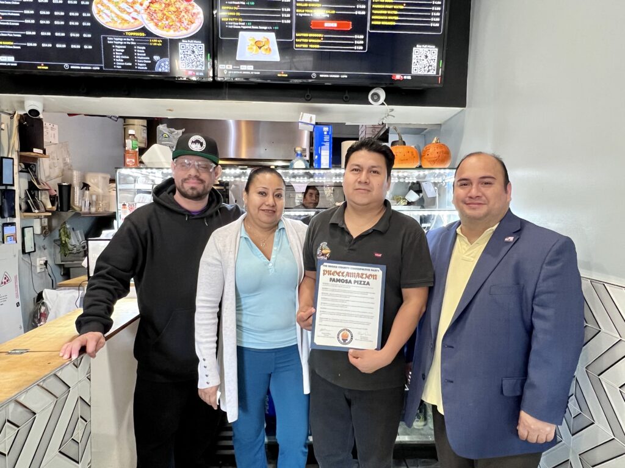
Query: The carved pumpkin at 404,153 vs the eyeglasses at 193,163, which is nearer the lens?
(a) the carved pumpkin
(b) the eyeglasses
Result: (b)
Query: Depth of the cap with logo at 197,147 from the viewer?
(a) 83 cm
(b) 46 cm
(c) 272 cm
(d) 150 cm
Result: (d)
Query: I'm wondering how far the eyeglasses at 193,163 is from the carved pumpkin at 404,153.
(a) 138 cm
(b) 47 cm
(c) 68 cm
(d) 96 cm
Result: (d)
Query: How long is the carved pumpkin at 404,153 at its longest point?
(a) 5 cm
(b) 21 cm
(c) 10 cm
Result: (b)
Query: real length of the eyeglasses at 193,163?
(a) 22 cm
(b) 15 cm
Result: (b)
